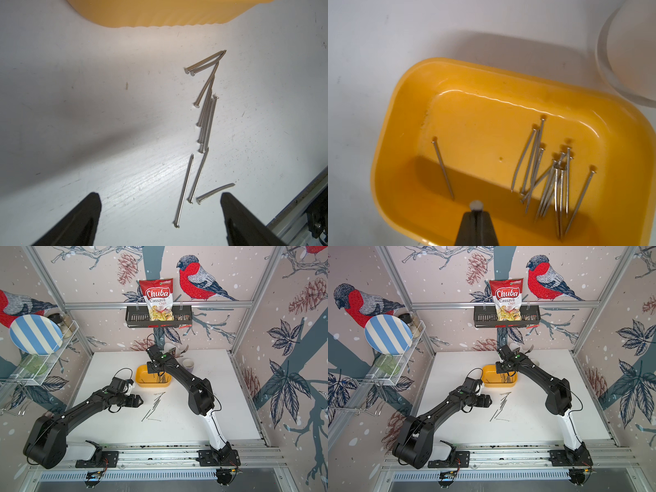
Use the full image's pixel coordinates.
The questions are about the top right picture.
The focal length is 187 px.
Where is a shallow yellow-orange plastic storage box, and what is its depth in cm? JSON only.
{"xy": [399, 152], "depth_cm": 21.4}
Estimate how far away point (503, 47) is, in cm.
24.4
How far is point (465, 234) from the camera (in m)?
0.08
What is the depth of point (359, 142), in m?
0.27
